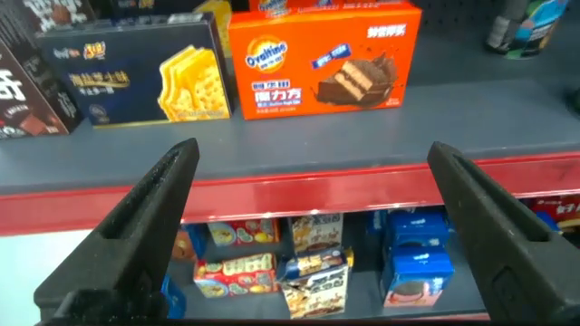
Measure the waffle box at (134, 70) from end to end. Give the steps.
Real size ≈ 16.5 cm
Opposite edges: (61, 76), (224, 64)
Size in the image = √((224 − 61)² + (76 − 64)²) = 163 px
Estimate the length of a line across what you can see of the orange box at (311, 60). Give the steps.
Real size ≈ 17.4 cm
Opposite edges: (235, 67), (413, 52)
Size in the image = √((413 − 235)² + (67 − 52)²) = 179 px
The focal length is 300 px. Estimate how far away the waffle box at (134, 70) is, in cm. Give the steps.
Distance from the camera = focal length × real size ÷ size in the image = 300 × 16.5 ÷ 163 = 30.4 cm
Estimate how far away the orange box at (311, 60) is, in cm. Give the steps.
Distance from the camera = focal length × real size ÷ size in the image = 300 × 17.4 ÷ 179 = 29.2 cm
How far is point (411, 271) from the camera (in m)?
0.51
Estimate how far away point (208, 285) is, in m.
0.58
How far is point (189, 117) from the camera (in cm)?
33.3
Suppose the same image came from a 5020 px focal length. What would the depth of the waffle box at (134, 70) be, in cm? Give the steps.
Distance from the camera = focal length × real size ÷ size in the image = 5020 × 16.5 ÷ 163 = 508.2 cm
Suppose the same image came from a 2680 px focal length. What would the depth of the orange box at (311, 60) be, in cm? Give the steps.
Distance from the camera = focal length × real size ÷ size in the image = 2680 × 17.4 ÷ 179 = 260.5 cm
